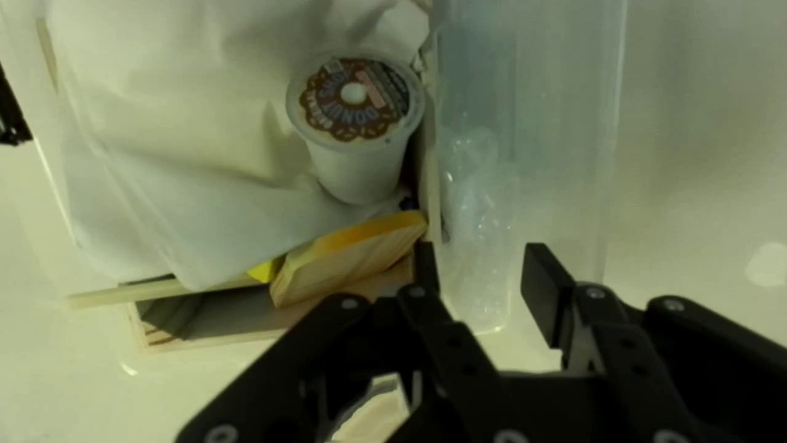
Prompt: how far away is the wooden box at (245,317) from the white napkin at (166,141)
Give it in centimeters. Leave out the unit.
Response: 8.4

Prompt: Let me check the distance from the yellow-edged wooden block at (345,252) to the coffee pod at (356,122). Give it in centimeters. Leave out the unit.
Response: 4.8

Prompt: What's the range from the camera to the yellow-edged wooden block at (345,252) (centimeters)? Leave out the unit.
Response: 17.0

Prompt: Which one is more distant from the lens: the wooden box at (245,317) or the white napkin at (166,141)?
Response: wooden box

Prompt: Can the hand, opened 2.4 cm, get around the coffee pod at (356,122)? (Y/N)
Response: N

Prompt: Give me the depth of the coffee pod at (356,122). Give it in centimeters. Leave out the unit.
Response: 15.6

